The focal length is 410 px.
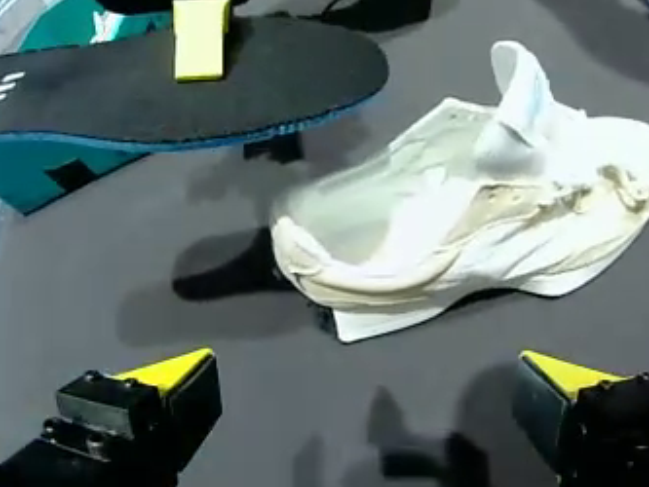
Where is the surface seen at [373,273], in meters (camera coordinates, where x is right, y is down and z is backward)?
(0.025, 0.016, -0.217)

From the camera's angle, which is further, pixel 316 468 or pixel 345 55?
pixel 316 468

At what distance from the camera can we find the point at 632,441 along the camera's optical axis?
5.5 cm

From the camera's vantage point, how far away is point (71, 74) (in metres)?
0.153

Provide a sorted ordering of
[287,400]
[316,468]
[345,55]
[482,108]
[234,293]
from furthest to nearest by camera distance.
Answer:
[234,293] → [287,400] → [316,468] → [482,108] → [345,55]

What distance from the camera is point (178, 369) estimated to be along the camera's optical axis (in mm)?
100

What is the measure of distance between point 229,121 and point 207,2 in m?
0.064

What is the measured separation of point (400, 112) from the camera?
365mm

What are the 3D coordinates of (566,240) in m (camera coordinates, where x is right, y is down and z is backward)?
(0.144, 0.000, -0.218)

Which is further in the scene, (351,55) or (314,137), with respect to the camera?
(314,137)

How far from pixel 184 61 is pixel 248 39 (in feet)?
0.120

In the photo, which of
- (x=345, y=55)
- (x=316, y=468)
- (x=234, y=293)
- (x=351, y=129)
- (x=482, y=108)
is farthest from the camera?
(x=351, y=129)

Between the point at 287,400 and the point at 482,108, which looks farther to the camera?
the point at 287,400

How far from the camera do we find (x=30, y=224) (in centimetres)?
48.8

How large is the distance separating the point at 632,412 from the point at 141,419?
98 millimetres

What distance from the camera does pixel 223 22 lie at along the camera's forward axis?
0.162 metres

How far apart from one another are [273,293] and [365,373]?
0.097 meters

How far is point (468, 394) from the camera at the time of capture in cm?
25.0

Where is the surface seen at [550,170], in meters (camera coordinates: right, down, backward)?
(0.116, -0.037, -0.188)

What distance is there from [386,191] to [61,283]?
397 millimetres

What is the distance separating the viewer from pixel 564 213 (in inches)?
8.37

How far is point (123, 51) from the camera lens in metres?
0.164

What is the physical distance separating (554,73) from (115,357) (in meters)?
0.504
